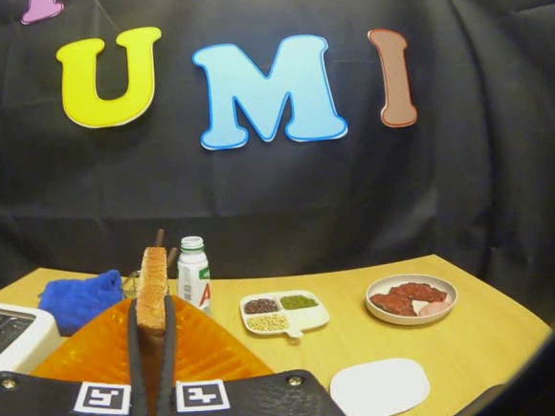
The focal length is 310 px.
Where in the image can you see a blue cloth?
(80, 297)

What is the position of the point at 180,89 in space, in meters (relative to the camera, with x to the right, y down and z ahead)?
(-0.220, -0.329, 0.666)

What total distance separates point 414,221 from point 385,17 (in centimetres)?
65.3

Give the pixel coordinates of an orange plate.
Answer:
(208, 354)

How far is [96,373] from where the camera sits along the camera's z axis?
0.071 m

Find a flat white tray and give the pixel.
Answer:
(379, 387)

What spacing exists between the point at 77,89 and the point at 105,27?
0.747 feet

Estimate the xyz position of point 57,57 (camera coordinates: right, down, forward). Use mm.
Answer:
(-567, -477, 585)

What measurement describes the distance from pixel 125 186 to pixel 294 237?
445mm

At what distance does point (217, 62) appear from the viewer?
25.96 inches

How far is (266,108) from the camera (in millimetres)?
693

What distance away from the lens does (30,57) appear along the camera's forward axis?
562mm

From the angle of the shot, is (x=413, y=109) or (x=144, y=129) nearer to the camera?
(x=144, y=129)

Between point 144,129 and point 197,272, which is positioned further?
point 144,129

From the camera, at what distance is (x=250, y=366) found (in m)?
0.092

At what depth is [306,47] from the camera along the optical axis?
0.676m

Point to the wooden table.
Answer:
[452,341]

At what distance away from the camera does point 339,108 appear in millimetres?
718

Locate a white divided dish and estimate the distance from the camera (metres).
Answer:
[284, 313], 0.574 metres

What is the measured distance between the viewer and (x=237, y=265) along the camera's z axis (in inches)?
30.10

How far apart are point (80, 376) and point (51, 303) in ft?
1.632

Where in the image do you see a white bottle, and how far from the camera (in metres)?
(193, 273), 0.482 metres
